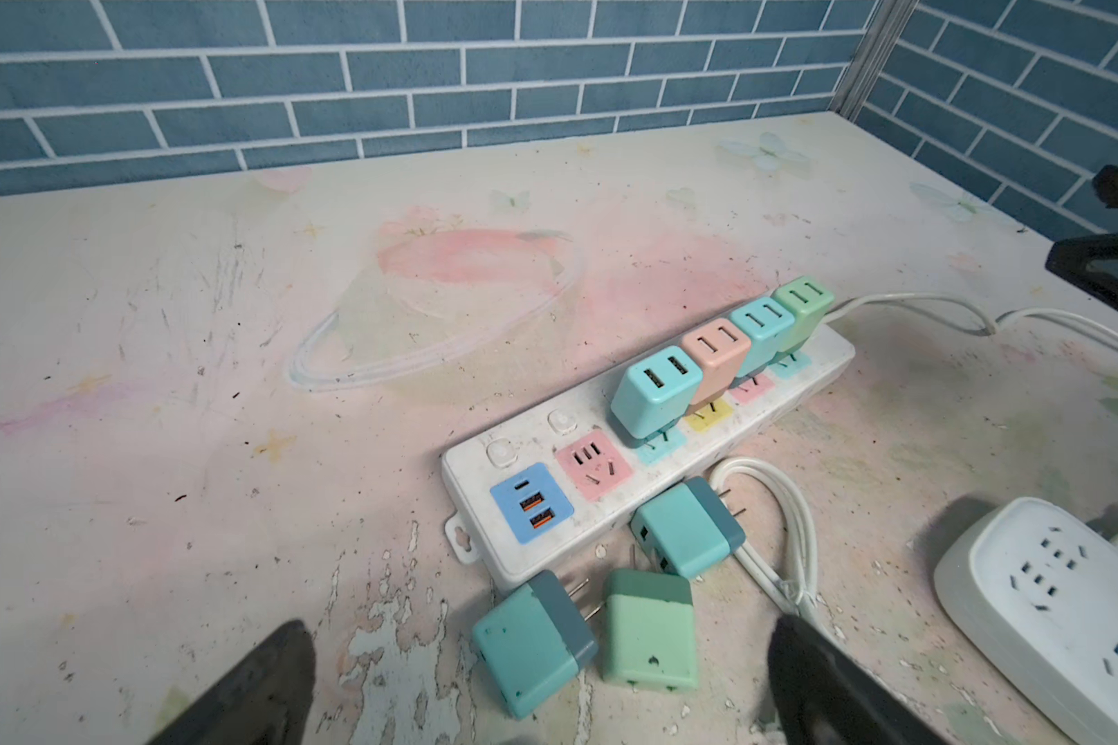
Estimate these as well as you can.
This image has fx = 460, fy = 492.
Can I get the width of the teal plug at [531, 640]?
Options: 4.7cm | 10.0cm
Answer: 4.7cm
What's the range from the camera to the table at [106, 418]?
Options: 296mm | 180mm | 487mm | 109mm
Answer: 296mm
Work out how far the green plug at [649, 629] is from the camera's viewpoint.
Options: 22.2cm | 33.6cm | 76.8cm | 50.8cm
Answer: 22.2cm
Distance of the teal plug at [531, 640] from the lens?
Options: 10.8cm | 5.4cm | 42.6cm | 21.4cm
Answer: 21.4cm
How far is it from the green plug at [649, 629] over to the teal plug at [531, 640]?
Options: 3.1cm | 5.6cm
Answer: 5.6cm
